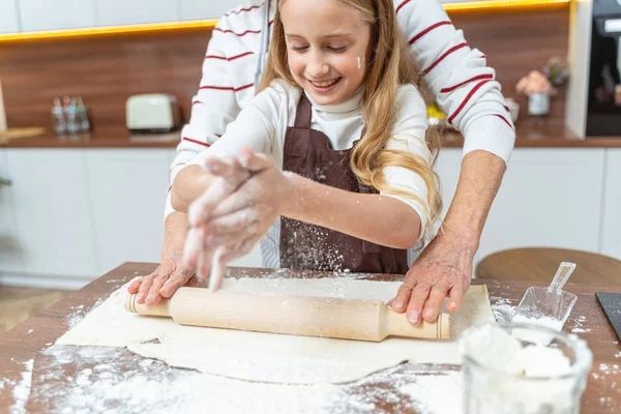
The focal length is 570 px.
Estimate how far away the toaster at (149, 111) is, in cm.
282.0
